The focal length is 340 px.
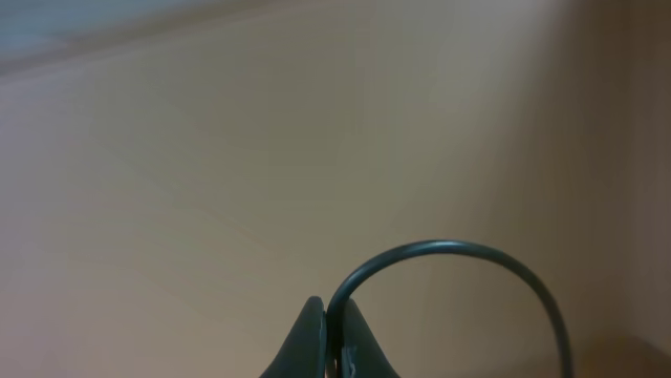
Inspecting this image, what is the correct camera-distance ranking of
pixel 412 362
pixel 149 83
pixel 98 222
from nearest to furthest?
pixel 149 83 < pixel 98 222 < pixel 412 362

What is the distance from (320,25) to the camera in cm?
51.2

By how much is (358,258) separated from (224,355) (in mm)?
312

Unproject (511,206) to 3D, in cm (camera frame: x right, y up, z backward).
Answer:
(31.3, -3.1, -59.2)

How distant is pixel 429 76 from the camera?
0.535 meters

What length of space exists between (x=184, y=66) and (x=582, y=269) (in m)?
0.778

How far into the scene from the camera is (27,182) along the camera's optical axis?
52.3 cm

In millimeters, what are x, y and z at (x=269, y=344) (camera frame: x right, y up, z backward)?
(-116, -292, -633)

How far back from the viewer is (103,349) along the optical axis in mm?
612

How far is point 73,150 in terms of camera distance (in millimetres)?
518

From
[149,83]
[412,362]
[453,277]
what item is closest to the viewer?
[149,83]

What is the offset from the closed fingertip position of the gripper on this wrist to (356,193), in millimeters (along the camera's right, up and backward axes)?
(42, 26, -476)

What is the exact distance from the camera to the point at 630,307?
647 mm

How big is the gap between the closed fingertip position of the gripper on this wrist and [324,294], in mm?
541

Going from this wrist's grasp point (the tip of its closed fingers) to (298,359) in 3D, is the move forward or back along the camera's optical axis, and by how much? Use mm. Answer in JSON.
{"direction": "back", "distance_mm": 35}

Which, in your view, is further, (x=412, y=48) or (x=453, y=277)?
(x=453, y=277)

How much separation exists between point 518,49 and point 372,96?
24.2 cm

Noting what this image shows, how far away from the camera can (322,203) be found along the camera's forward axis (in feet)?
1.873

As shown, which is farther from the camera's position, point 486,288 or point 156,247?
point 486,288

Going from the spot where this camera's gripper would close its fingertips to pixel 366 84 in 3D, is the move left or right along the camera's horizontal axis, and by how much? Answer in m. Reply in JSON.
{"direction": "right", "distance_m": 0.054}

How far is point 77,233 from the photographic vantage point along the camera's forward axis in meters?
0.552

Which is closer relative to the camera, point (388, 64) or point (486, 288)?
point (388, 64)

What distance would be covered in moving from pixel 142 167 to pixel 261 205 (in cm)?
19.5

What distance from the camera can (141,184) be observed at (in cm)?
54.0

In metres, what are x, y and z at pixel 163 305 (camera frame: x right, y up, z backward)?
(-0.299, -0.206, -0.598)

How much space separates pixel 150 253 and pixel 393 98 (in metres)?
0.478

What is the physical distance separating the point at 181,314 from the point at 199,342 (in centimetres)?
6.6
